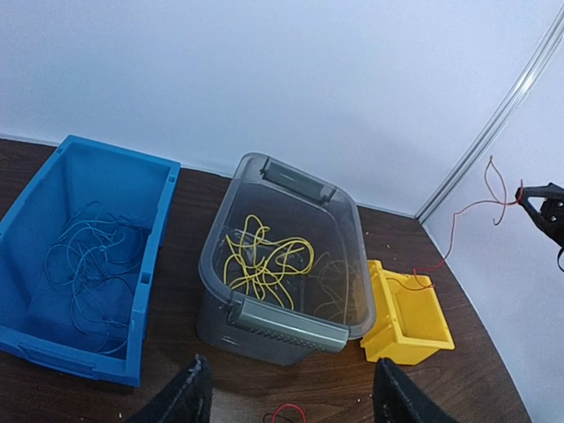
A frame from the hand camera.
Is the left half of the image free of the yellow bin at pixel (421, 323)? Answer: yes
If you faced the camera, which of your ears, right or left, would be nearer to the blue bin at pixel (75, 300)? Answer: right
